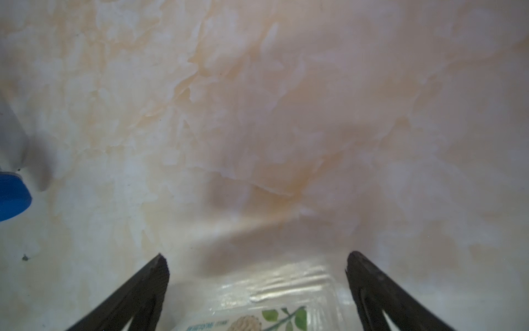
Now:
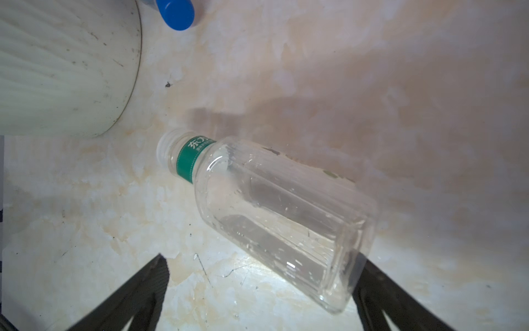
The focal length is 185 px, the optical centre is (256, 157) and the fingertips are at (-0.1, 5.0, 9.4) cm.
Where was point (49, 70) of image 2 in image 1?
out of view
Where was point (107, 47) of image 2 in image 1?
out of view
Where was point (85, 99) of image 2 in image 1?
out of view
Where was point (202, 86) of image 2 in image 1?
[65, 266]
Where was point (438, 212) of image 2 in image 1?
out of view
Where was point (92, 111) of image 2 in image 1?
out of view
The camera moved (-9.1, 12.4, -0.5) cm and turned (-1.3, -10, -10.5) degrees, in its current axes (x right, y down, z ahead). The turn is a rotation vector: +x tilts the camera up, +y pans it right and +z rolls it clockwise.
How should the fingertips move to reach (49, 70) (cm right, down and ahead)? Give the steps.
Same point in image 1: out of view, so can't triangulate
Depth ≈ 16.9 cm
Right of the camera ≈ -19.0 cm
Down from the camera ≈ -7.4 cm
From the fingertips = (right, down, depth) − fingertips = (-19.0, -7.4, 16.9) − (-0.1, 5.0, 9.4) = (-18.9, -12.4, 7.5) cm
Is that point where the fingertips would close? no
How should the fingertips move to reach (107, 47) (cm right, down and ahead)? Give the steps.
Same point in image 1: out of view, so can't triangulate
Depth ≈ 19.9 cm
Right of the camera ≈ -16.1 cm
Down from the camera ≈ -11.1 cm
From the fingertips = (right, down, depth) − fingertips = (-16.1, -11.1, 19.9) − (-0.1, 5.0, 9.4) = (-16.0, -16.1, 10.5) cm
Is that point where the fingertips would close? no
